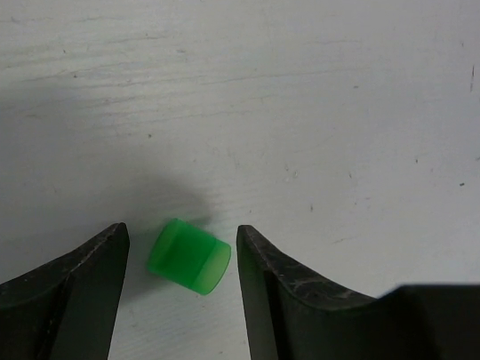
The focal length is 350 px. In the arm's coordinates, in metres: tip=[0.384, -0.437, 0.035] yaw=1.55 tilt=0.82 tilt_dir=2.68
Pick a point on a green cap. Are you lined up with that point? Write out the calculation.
Green cap: at (189, 257)
Going straight down, the gripper lands at: (179, 231)
Error right in the image ≈ 0.004 m
Error up in the image ≈ -0.012 m
Image right, in the arm's axes = (cos(yaw), sin(yaw)) = (cos(1.55), sin(1.55)) = (0.021, 1.000)
Image up, in the arm's axes = (-sin(yaw), cos(yaw)) = (-1.000, 0.021)
Move = error right × image right + error up × image up = 0.004 × (0.021, 1.000) + (-0.012) × (-1.000, 0.021) = (0.012, 0.004) m
Target = tip + move = (0.384, -0.437) + (0.012, 0.004) = (0.396, -0.433) m
Distance to move = √(0.012² + 0.004²) = 0.013 m
Lined up (within 0.02 m)? 0.013 < 0.02, so yes
